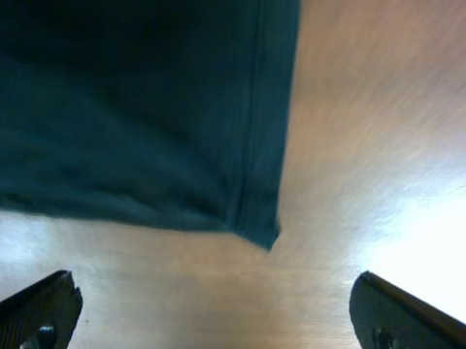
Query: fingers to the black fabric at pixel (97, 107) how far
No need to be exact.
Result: About 166 millimeters
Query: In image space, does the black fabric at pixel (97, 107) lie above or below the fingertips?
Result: Above
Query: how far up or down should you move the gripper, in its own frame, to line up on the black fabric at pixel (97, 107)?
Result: 23 millimeters up
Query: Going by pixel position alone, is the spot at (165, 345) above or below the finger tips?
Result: Below
